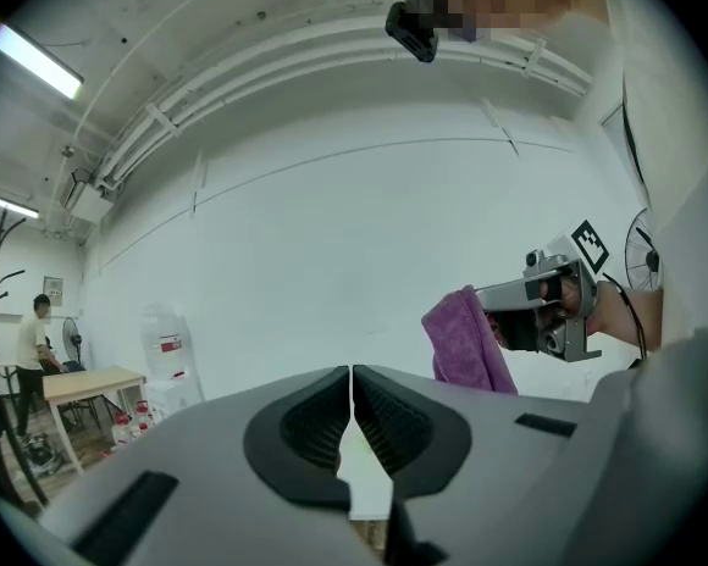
[INFO] the point at 319,226 distance from viewpoint (centimetres): 99.2
[INFO] farther item, the point at 465,194 vs the point at 213,131: point at 213,131
[INFO] line length the point at 357,250 to the point at 319,226 (centimetres): 26.0
[INFO] measured depth of the point at 357,250 (centimetres): 95.4
[INFO] the point at 299,281 z distance from camera (centimetres): 97.1
[INFO] the point at 288,204 observed depth (centimetres): 102.8
[INFO] the point at 299,333 distance from viewpoint (centimetres): 94.1
[INFO] estimated 3D distance, the point at 299,333 to the point at 213,131 (centimetres): 208.4
